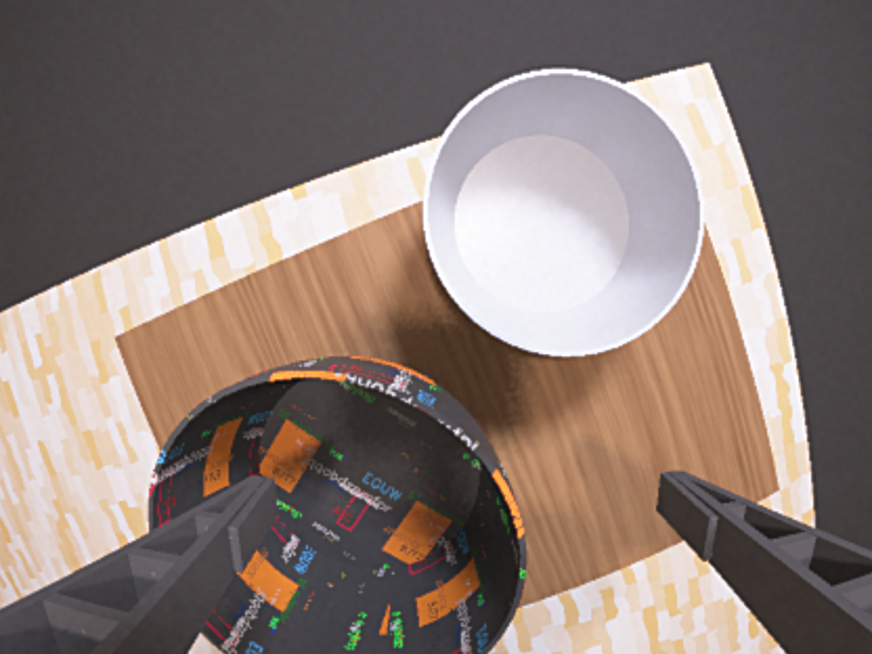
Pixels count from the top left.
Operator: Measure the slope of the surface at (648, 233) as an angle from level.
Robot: 77°
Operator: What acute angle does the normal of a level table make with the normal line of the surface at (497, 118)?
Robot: 82°
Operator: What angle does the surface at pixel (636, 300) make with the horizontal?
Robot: 83°
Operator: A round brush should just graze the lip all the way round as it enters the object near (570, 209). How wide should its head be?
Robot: 0.122m
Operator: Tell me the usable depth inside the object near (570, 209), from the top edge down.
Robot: 0.076m
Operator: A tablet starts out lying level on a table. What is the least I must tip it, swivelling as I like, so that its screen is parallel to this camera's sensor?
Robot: 7°
